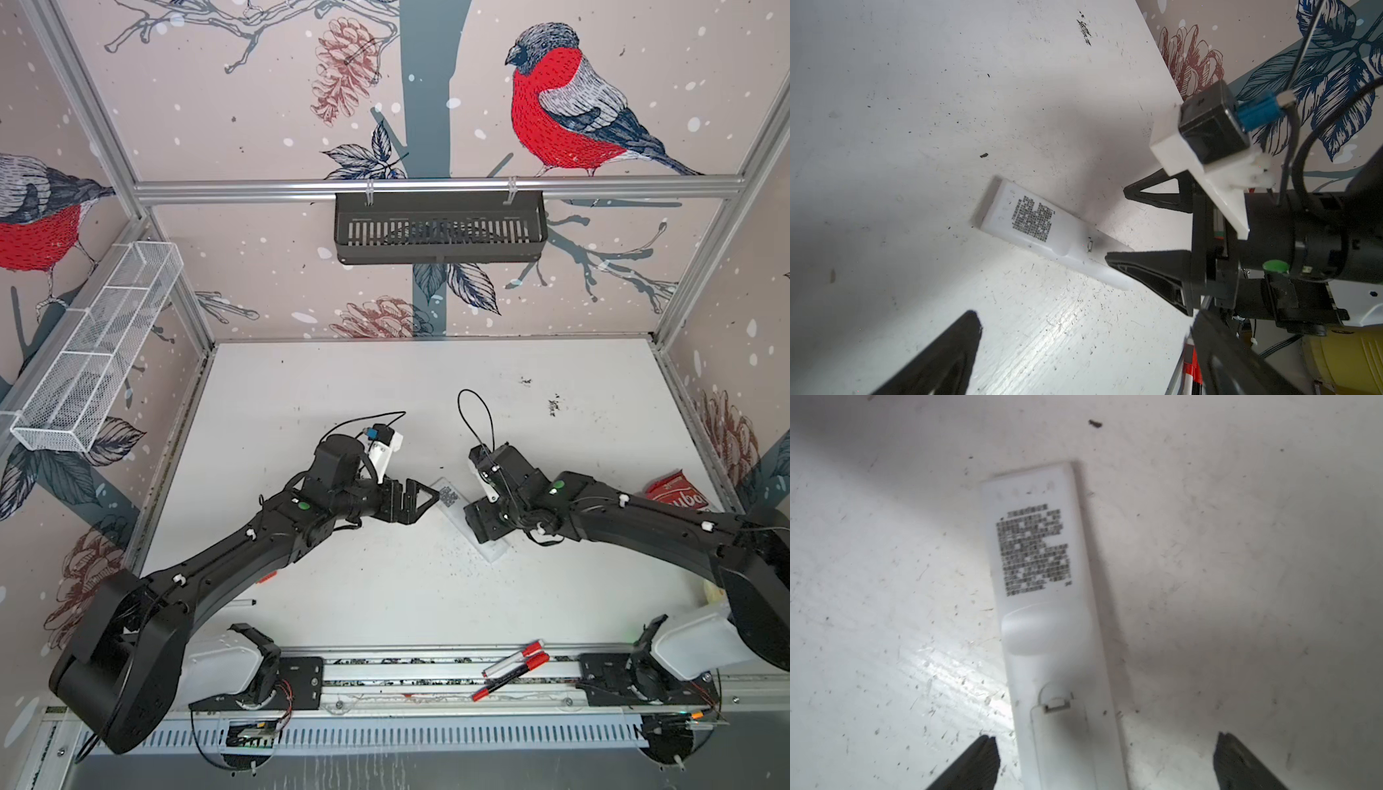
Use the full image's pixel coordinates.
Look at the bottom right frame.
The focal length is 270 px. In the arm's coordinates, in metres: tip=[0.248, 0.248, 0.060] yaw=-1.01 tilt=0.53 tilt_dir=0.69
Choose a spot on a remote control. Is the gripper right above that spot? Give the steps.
Remote control: at (1053, 648)
Going straight down, the gripper lands at: (1109, 711)
Offset right in the image ≈ -0.027 m
Offset up in the image ≈ 0.028 m
Image right, in the arm's axes = (cos(yaw), sin(yaw)) = (cos(-1.01), sin(-1.01)) = (0.532, -0.847)
Image up, in the arm's axes = (-sin(yaw), cos(yaw)) = (0.847, 0.532)
Move = offset right × image right + offset up × image up = -0.027 × (0.532, -0.847) + 0.028 × (0.847, 0.532) = (0.009, 0.038) m
Target = tip + move = (0.248, 0.248) + (0.009, 0.038) = (0.257, 0.286) m
Distance to move = √(0.009² + 0.038²) = 0.039 m
Lined up (within 0.02 m)? 0.039 ≥ 0.02, so no
